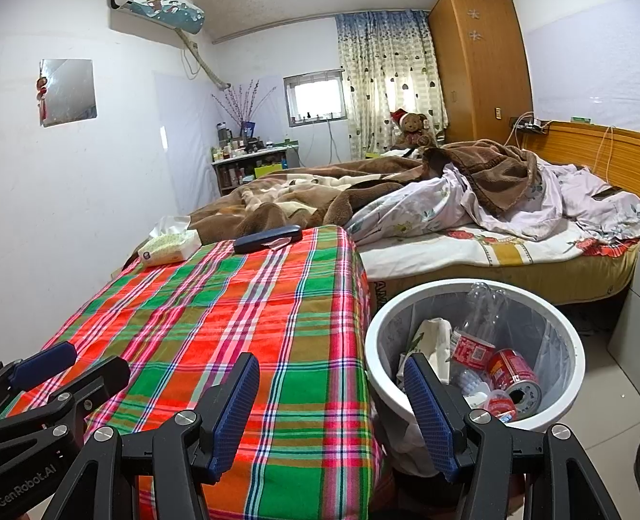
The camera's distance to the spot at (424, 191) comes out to 82.6cm.
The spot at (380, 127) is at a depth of 253.4cm.
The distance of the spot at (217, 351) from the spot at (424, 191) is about 73.5cm.
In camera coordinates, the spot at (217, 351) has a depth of 31.6cm.
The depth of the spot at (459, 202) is 86.6cm.
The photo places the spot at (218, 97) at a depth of 251.4cm.
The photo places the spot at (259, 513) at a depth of 14.2cm.
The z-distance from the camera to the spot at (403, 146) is 249.9cm.
